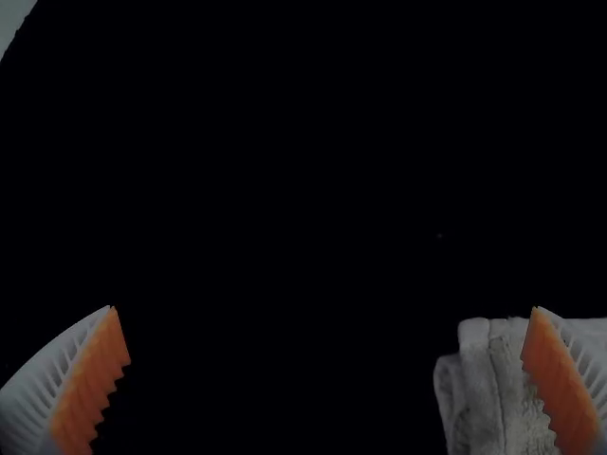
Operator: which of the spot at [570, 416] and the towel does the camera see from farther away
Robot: the towel
